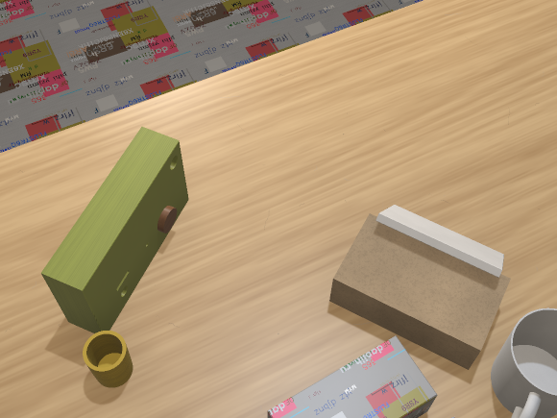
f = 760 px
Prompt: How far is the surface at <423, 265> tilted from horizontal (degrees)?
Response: 0

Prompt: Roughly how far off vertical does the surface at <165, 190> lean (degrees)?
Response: 0

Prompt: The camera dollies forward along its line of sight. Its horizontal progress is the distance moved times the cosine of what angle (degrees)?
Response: 59

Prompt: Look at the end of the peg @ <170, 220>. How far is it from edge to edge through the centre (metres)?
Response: 0.025

